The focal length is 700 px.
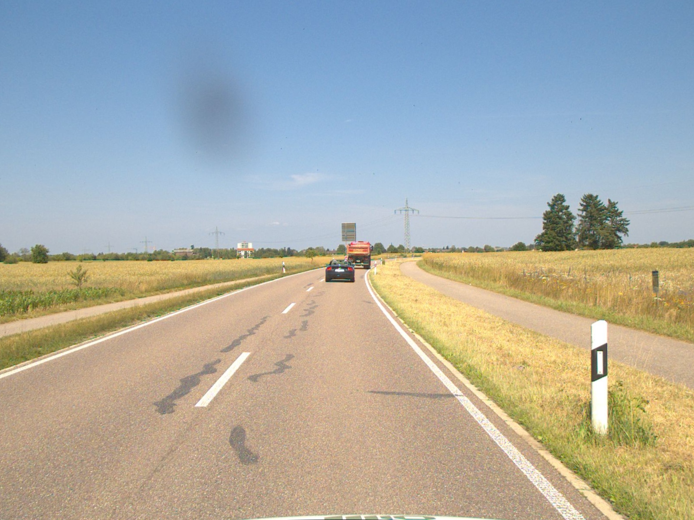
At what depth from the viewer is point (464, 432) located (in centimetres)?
625

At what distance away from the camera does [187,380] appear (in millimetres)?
8716

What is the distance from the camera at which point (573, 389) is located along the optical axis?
308 inches

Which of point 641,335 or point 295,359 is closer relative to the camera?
point 295,359

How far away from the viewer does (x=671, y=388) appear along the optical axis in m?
9.42

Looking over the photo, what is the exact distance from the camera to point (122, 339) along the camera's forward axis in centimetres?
1289

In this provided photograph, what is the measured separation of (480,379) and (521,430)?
2.47 m

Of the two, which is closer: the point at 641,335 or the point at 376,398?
the point at 376,398

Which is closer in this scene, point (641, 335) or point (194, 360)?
point (194, 360)

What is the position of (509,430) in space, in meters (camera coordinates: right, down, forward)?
(1.47, 1.46, 6.32)

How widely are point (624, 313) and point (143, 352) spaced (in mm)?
15029

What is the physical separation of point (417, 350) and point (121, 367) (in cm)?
483

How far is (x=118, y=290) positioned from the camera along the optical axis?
37886 millimetres

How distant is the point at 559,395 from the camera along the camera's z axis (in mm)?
7450

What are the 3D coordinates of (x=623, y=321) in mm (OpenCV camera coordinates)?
(7479, 1591, 18984)

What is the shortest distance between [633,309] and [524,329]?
6.56 m

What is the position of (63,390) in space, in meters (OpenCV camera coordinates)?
(-3.24, 1.42, 7.99)

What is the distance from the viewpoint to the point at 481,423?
6512mm

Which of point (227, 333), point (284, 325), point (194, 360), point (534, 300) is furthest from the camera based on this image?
point (534, 300)

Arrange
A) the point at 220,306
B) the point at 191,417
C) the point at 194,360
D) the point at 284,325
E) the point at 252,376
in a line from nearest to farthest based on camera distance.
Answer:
the point at 191,417 < the point at 252,376 < the point at 194,360 < the point at 284,325 < the point at 220,306

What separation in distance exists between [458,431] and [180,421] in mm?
2595

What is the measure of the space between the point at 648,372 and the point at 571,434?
552cm

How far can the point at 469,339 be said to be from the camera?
1269cm
